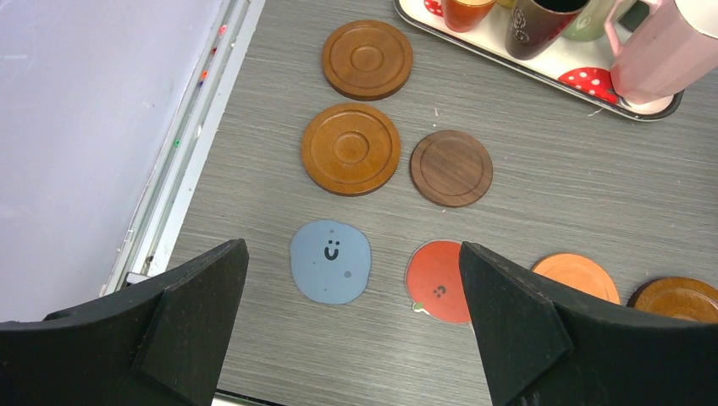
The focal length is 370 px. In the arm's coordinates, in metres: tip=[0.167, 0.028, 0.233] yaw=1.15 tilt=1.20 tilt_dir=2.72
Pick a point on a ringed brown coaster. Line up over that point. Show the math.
Ringed brown coaster: pixel (367, 54)
Going straight down, the gripper lands at: (357, 295)
Gap right in the picture ≈ 0.014 m
Gap up in the picture ≈ 0.280 m
Picture right, in the arm's axes = (cos(yaw), sin(yaw)) = (cos(1.15), sin(1.15)) = (0.408, 0.913)
Picture up, in the arm's axes = (-sin(yaw), cos(yaw)) = (-0.913, 0.408)
Move = gap right × picture right + gap up × picture up = 0.014 × (0.408, 0.913) + 0.280 × (-0.913, 0.408) = (-0.250, 0.127) m
New position = tip + move = (0.167, 0.028) + (-0.250, 0.127) = (-0.083, 0.155) m
Distance to move = √((-0.250)² + 0.127²) = 0.280 m
Lined up to begin with (within 0.02 m)? 0.280 ≥ 0.02, so no
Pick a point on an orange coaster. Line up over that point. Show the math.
Orange coaster: pixel (571, 270)
Going straight down, the gripper lands at: (357, 295)
Gap right in the picture ≈ 0.215 m
Gap up in the picture ≈ 0.022 m
Picture right, in the arm's axes = (cos(yaw), sin(yaw)) = (cos(1.15), sin(1.15)) = (0.408, 0.913)
Picture up, in the arm's axes = (-sin(yaw), cos(yaw)) = (-0.913, 0.408)
Move = gap right × picture right + gap up × picture up = 0.215 × (0.408, 0.913) + 0.022 × (-0.913, 0.408) = (0.068, 0.205) m
New position = tip + move = (0.167, 0.028) + (0.068, 0.205) = (0.235, 0.233) m
Distance to move = √(0.068² + 0.205²) = 0.216 m
Lined up to begin with (within 0.02 m)? 0.216 ≥ 0.02, so no
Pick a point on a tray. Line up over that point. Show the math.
Tray: pixel (574, 63)
Going straight down, the gripper lands at: (357, 295)
Gap right in the picture ≈ 0.263 m
Gap up in the picture ≈ 0.270 m
Picture right, in the arm's axes = (cos(yaw), sin(yaw)) = (cos(1.15), sin(1.15)) = (0.408, 0.913)
Picture up, in the arm's axes = (-sin(yaw), cos(yaw)) = (-0.913, 0.408)
Move = gap right × picture right + gap up × picture up = 0.263 × (0.408, 0.913) + 0.270 × (-0.913, 0.408) = (-0.139, 0.350) m
New position = tip + move = (0.167, 0.028) + (-0.139, 0.350) = (0.028, 0.378) m
Distance to move = √((-0.139)² + 0.350²) = 0.377 m
Lined up to begin with (within 0.02 m)? 0.377 ≥ 0.02, so no
